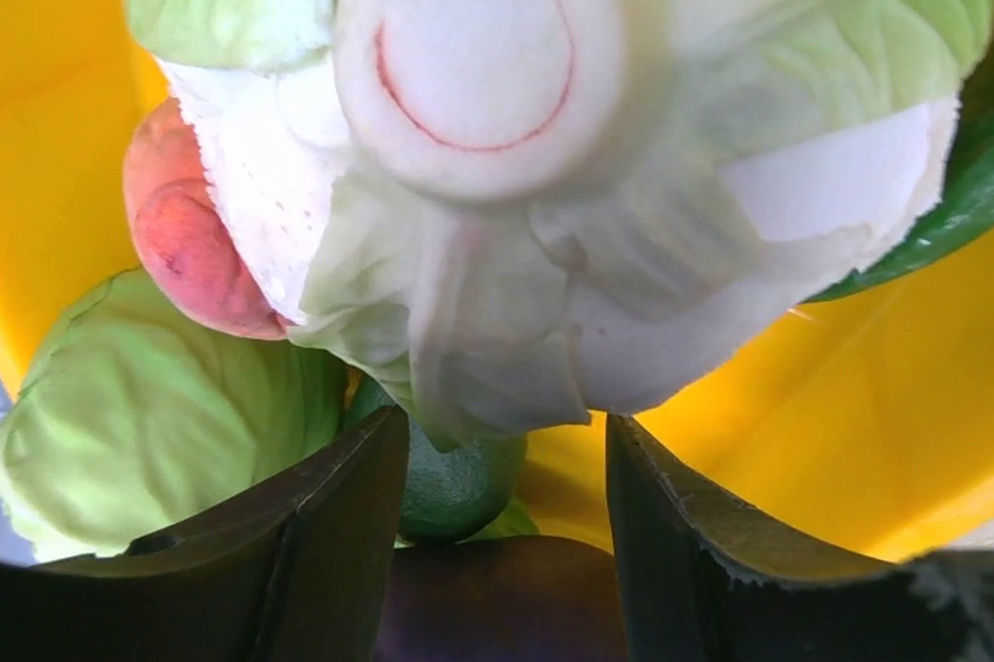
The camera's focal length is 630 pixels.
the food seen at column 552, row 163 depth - 8 cm.
